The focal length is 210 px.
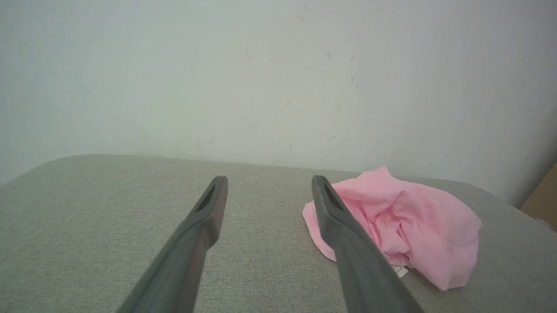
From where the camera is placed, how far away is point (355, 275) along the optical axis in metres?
0.060

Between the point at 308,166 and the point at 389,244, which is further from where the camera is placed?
the point at 308,166

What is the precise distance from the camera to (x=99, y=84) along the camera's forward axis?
515 mm

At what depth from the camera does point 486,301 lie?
0.233 m

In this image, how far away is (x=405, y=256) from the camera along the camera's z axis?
25.0 cm

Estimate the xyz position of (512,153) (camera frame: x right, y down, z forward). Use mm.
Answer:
(878, 7, 761)

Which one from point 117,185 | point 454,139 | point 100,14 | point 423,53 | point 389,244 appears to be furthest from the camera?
point 454,139

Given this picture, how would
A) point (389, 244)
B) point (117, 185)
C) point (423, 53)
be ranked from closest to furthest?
point (389, 244) < point (117, 185) < point (423, 53)

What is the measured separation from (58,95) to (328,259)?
0.712 meters

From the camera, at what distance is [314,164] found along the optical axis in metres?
0.680

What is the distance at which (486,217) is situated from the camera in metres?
0.415

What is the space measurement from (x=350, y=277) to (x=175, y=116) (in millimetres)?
600

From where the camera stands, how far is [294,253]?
257 mm

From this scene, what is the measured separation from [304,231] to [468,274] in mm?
192

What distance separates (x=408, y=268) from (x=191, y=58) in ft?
1.899

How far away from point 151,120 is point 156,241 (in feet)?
1.370

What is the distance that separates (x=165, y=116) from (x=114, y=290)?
0.459 meters

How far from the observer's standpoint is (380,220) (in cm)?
26.5

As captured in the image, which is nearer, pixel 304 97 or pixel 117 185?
pixel 117 185

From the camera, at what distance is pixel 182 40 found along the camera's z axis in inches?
19.56

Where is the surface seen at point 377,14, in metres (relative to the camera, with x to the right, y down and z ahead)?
(0.247, -0.337, 0.518)

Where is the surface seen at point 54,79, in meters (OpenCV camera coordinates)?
(-0.542, -0.176, 0.497)

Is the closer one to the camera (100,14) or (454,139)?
(100,14)
